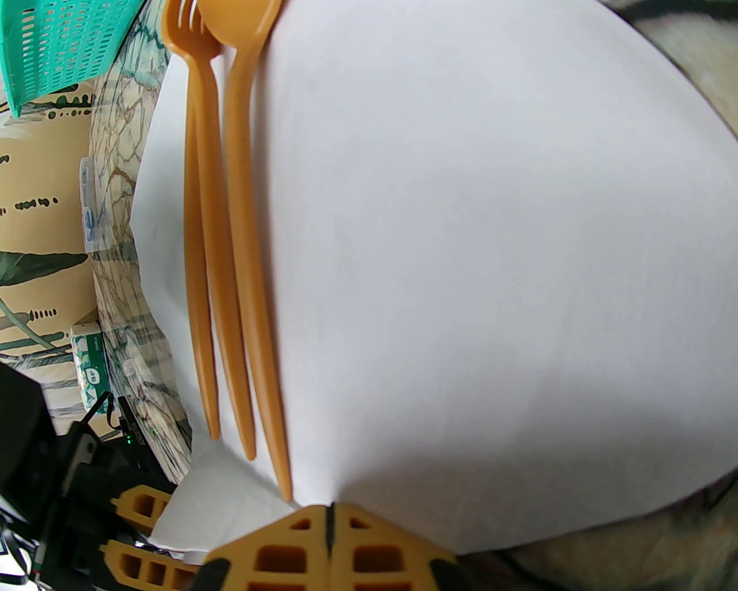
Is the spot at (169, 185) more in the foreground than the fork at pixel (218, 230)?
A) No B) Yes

A)

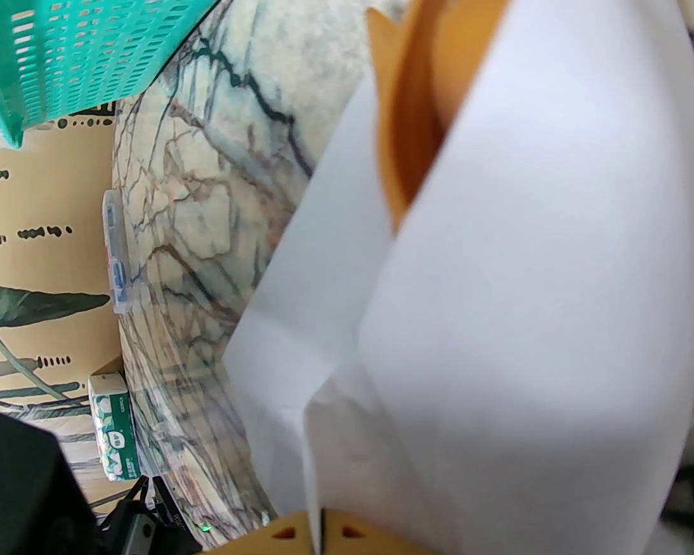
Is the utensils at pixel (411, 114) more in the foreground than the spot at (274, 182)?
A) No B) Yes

B)

